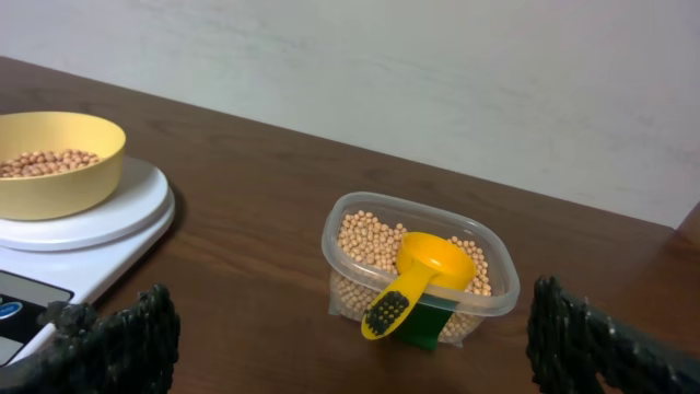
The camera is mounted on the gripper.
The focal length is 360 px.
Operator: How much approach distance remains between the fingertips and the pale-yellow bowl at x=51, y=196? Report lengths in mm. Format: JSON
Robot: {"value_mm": 156}
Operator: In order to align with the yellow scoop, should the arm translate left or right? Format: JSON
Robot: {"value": "right"}
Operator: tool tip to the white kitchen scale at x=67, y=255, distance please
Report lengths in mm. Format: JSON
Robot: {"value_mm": 278}
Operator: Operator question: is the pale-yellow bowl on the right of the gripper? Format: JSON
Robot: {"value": false}
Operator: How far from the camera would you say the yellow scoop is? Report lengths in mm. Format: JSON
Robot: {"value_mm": 289}
